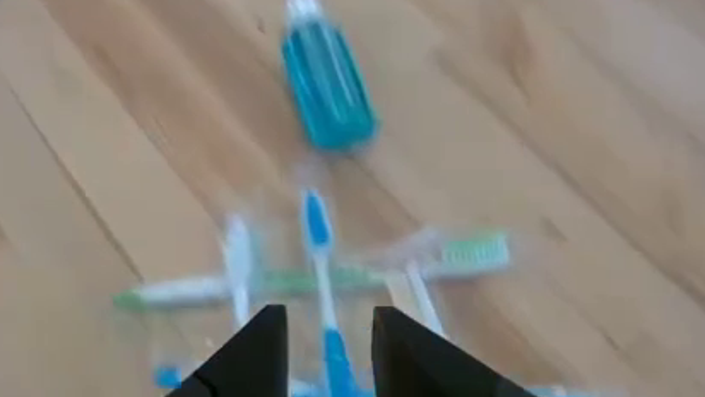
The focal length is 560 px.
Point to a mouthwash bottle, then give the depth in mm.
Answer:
(325, 77), 292 mm

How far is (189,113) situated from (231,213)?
65 mm

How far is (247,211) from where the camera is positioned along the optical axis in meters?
0.275

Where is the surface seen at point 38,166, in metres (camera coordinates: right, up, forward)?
(-0.165, 0.017, 0.274)

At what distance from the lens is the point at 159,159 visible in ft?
0.927

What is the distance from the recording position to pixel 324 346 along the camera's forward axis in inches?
9.69

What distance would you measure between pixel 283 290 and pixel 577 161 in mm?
167

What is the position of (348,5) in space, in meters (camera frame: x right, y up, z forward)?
(-0.004, 0.114, 0.340)

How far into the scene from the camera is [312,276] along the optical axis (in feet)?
0.858

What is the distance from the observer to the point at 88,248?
25.7cm

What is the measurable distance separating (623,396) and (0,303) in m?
0.287

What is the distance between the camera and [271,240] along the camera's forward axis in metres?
0.269

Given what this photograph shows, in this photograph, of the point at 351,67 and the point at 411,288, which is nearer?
the point at 411,288

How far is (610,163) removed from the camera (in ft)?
1.008

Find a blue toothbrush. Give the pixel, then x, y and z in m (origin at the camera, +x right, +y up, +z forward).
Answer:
[325, 293], at (-0.013, -0.045, 0.259)

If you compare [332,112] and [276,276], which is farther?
[332,112]

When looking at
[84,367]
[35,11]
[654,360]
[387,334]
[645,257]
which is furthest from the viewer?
[35,11]

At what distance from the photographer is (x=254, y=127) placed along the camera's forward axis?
297 millimetres

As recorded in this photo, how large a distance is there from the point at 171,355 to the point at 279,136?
0.125 meters
